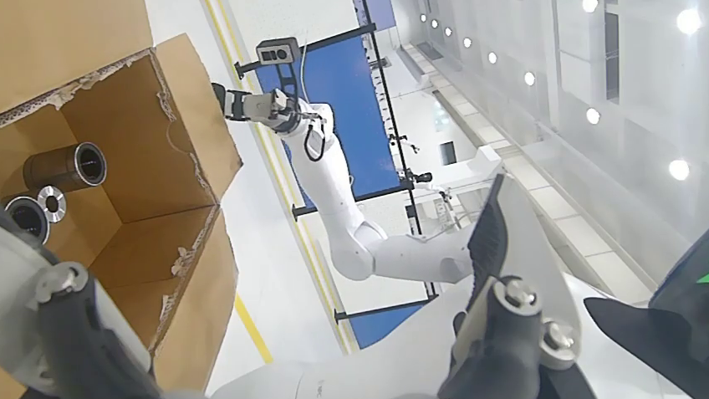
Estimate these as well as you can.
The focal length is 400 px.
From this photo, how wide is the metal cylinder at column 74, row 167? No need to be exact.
I'd say 5 cm.
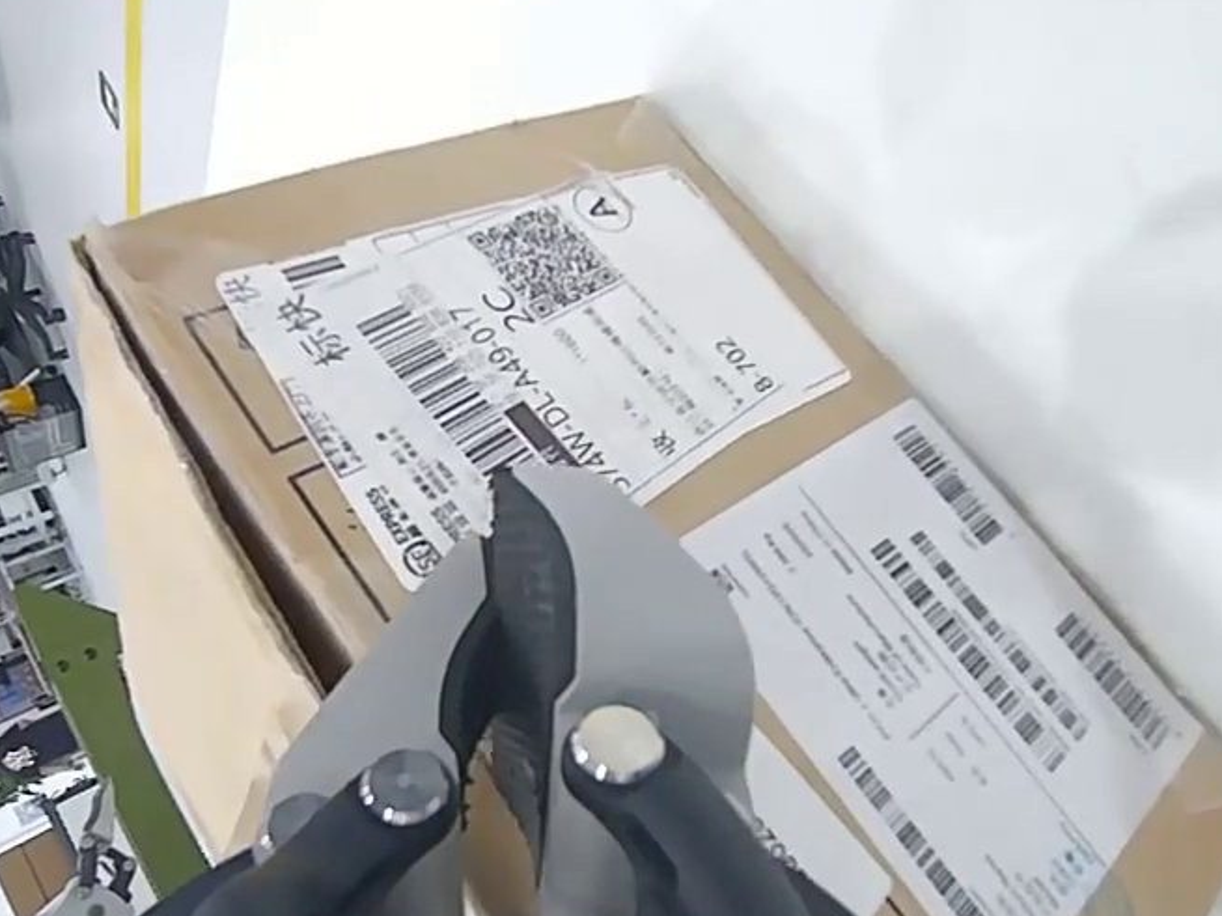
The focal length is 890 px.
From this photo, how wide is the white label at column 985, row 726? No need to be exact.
I'd say 10 cm.
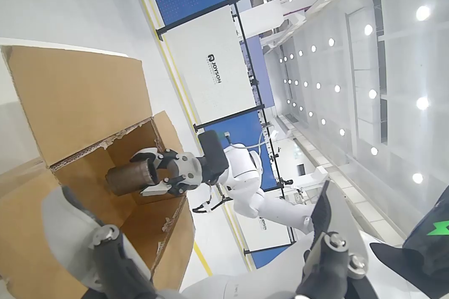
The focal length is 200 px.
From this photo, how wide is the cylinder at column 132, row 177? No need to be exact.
I'd say 5 cm.
